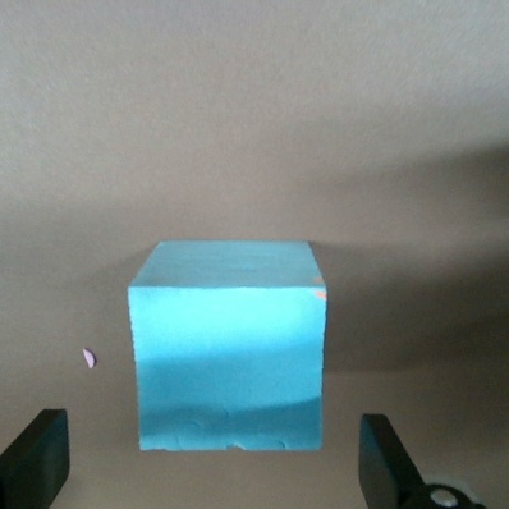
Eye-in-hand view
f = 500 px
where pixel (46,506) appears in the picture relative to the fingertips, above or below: below
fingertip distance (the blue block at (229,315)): 47 millimetres
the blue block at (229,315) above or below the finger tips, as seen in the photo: above
